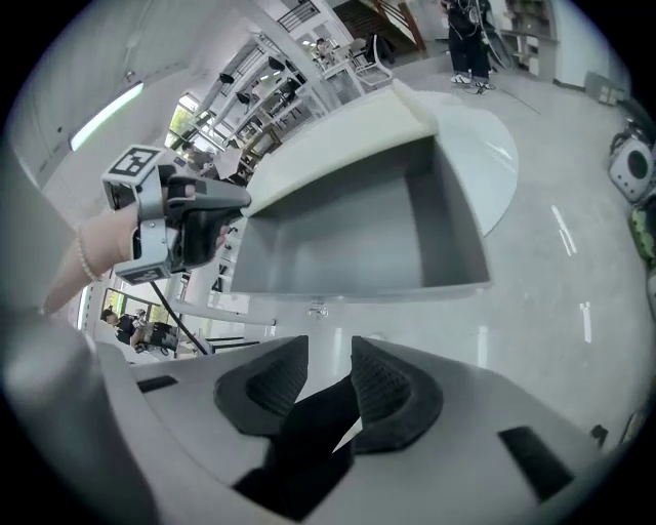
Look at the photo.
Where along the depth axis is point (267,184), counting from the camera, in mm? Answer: about 190 mm
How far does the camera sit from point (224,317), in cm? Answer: about 80.6 cm
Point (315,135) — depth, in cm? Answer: about 18.1 cm
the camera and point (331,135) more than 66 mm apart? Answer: yep
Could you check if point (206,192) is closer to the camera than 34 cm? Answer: yep
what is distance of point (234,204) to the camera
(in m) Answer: about 0.175 m
